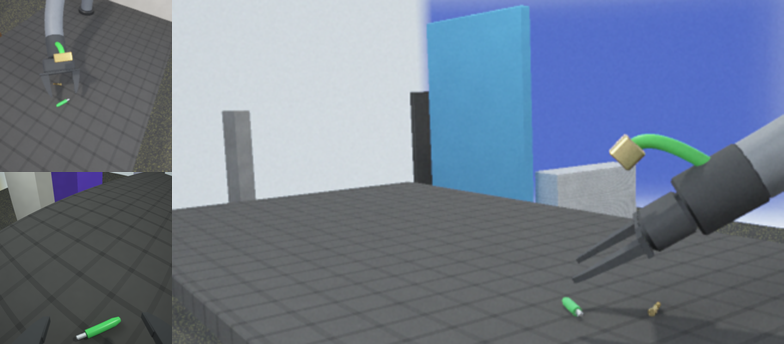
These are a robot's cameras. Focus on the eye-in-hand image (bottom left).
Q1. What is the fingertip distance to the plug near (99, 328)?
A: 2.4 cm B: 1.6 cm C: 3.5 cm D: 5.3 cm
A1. C: 3.5 cm

